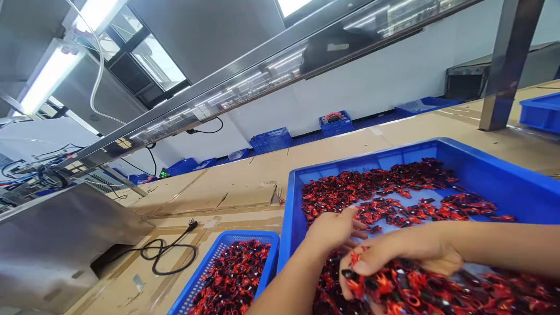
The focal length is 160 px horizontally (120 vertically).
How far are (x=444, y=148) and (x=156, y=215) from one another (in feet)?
4.315

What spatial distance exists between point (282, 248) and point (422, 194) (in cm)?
39.9

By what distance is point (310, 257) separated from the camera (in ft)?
0.711

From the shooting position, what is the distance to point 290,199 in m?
0.436

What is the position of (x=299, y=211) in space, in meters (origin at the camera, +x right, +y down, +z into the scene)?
(0.051, 0.198, 0.439)

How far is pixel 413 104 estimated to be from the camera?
3026 mm

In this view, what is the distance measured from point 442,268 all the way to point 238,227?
0.525m

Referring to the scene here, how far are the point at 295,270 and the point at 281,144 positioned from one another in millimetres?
2713

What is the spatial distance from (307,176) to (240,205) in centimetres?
33.5

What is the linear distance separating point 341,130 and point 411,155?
6.964 feet

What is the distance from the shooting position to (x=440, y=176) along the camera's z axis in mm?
468

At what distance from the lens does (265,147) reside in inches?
119.94

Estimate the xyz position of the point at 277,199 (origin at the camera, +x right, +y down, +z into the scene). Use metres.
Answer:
(-0.010, 0.220, 0.630)

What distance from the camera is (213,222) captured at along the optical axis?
620mm

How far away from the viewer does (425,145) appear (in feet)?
1.628

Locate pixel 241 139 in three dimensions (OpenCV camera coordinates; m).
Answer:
(-0.825, -0.479, 3.454)

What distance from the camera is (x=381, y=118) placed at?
10.317 ft

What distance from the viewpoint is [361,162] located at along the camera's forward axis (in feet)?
1.787
